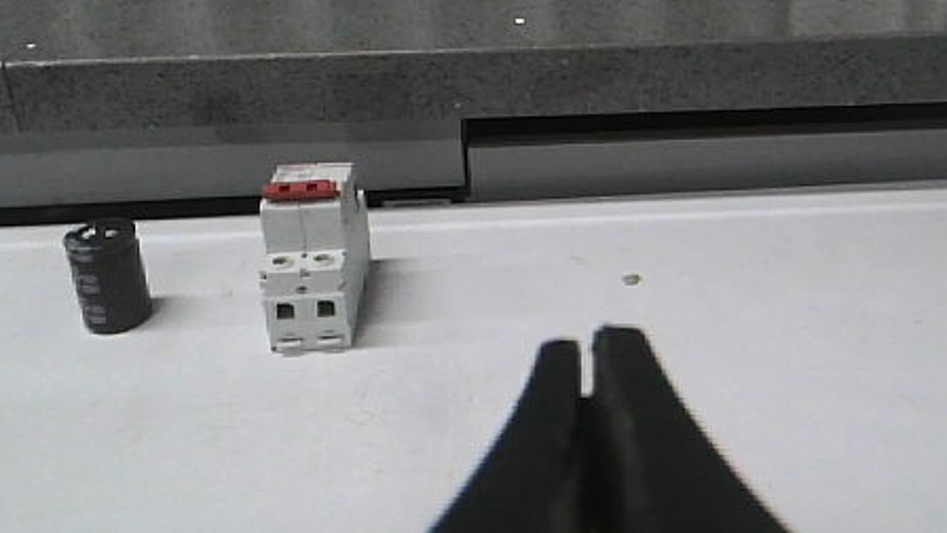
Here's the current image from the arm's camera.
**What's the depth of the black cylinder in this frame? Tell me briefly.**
Somewhere near 0.466 m.

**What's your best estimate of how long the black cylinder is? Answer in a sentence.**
I'd put the black cylinder at 0.052 m.

